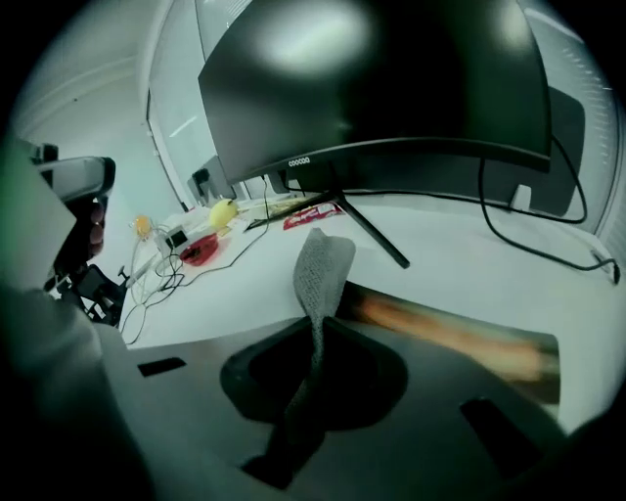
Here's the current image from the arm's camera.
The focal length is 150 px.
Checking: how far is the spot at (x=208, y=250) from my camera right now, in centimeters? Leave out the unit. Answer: 28
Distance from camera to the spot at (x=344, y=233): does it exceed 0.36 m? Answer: No.
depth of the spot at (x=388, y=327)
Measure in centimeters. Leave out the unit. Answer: 10
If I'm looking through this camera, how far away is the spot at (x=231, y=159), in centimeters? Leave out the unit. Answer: 32
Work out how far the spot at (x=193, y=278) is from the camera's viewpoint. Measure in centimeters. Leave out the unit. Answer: 23
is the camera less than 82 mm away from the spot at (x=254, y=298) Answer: No.
